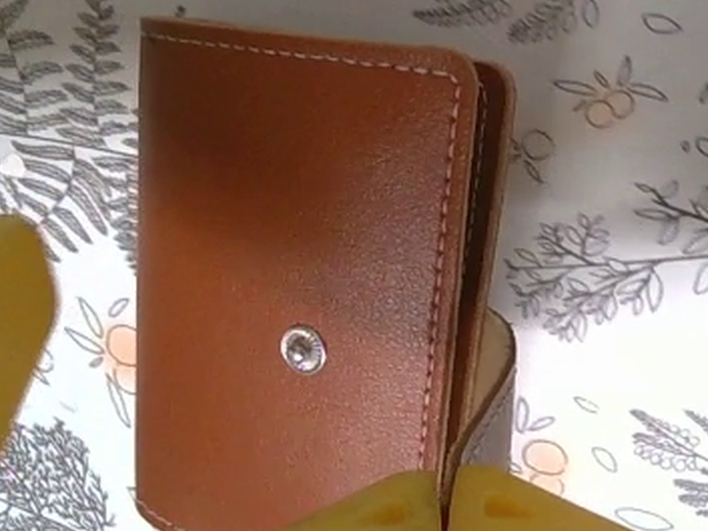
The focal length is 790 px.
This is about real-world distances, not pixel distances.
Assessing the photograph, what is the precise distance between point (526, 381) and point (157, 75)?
0.091 m

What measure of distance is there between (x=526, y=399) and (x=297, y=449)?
48 mm

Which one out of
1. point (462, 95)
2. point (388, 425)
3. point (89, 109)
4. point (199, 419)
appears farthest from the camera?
point (89, 109)

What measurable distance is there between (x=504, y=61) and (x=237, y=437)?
0.085 meters

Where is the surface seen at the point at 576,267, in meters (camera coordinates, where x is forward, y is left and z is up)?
(0.147, -0.043, 0.000)

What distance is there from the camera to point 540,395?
0.515 feet

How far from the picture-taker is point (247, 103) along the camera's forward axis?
5.01 inches

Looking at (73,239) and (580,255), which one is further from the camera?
(73,239)

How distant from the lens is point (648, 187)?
138mm

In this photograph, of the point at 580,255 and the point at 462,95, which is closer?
the point at 462,95

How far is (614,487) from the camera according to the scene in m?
0.157

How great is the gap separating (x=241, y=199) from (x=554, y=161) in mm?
58

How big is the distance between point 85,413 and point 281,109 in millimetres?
109

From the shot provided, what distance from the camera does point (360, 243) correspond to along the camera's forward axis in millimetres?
124

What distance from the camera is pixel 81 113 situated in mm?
175

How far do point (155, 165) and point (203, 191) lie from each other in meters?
0.012

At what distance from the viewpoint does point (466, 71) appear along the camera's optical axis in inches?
4.28

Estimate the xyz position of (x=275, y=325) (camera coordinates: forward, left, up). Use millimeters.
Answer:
(137, 13, -10)

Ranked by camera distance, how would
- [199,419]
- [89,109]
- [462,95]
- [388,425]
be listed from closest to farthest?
1. [462,95]
2. [388,425]
3. [199,419]
4. [89,109]

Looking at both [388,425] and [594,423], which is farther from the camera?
[594,423]

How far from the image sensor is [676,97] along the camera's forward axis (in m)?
0.132

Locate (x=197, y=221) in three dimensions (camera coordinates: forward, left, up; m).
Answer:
(0.140, 0.027, 0.008)

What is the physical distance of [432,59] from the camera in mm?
110
